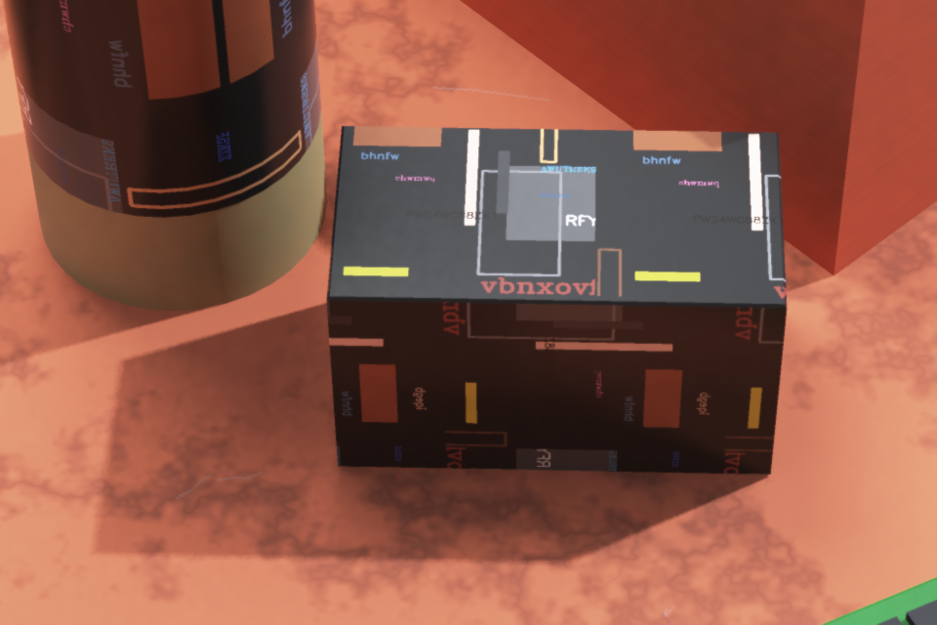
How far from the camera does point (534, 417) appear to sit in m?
0.85

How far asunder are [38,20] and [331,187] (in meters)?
0.14

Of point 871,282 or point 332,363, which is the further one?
point 871,282

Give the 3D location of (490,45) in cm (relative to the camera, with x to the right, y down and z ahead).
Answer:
(0.7, -8.6, 98.2)

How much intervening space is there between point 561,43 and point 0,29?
0.18m

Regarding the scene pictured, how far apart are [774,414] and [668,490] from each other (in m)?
0.04

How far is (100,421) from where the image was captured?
0.88 m

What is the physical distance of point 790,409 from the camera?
87.8 cm

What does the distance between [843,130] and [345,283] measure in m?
0.16

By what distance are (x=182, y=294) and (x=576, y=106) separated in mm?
146

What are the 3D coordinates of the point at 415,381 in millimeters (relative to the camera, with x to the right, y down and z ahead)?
(-15, 19, 836)

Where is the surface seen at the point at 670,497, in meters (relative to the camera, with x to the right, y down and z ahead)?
(0.057, 0.052, 0.857)

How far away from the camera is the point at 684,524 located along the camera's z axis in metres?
0.85

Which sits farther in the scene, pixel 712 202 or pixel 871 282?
pixel 871 282

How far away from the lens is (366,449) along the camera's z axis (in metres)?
0.86

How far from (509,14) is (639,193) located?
15.7 centimetres

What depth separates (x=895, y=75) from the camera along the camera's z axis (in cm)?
86.8

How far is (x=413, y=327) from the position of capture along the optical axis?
0.82 meters

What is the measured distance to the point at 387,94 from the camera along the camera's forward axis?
0.97 meters

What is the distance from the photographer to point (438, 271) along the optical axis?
81.8 cm

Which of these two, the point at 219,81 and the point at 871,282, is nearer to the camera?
the point at 219,81
